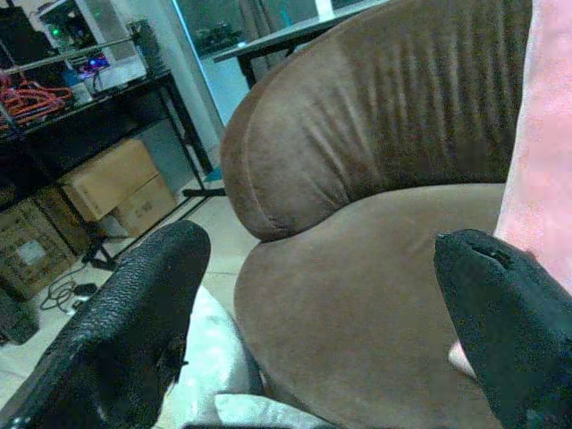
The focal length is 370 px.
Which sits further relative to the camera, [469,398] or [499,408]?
[469,398]

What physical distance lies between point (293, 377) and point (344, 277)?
15.9 centimetres

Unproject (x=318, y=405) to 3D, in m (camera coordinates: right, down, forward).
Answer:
(0.037, 0.239, 0.456)

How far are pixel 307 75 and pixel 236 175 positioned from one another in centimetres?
25.6

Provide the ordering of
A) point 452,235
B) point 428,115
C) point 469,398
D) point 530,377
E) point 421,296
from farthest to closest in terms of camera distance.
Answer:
point 428,115
point 421,296
point 469,398
point 452,235
point 530,377

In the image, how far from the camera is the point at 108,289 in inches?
2.58

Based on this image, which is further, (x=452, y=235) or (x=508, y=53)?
(x=508, y=53)

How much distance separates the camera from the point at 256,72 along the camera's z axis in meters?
1.16

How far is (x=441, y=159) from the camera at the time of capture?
0.72m

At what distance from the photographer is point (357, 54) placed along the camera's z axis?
74.4 centimetres

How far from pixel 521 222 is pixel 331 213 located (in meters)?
0.50

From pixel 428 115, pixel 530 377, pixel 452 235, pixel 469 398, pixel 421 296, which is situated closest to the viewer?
pixel 530 377

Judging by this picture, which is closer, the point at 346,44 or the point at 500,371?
the point at 500,371

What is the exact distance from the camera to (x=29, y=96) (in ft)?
4.45

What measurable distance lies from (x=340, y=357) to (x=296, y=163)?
1.281ft

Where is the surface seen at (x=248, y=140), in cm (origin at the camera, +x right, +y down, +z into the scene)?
(-7.8, -14.2, 70.3)

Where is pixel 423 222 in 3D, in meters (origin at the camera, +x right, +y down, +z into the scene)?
(0.230, 0.013, 0.626)

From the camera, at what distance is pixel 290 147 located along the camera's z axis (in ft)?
2.37

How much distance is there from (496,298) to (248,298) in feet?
1.92

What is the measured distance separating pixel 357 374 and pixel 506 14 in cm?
63.4

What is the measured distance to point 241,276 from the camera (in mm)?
706

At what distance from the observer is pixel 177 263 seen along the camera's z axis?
7.9 cm

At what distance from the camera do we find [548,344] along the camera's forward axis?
0.197 ft
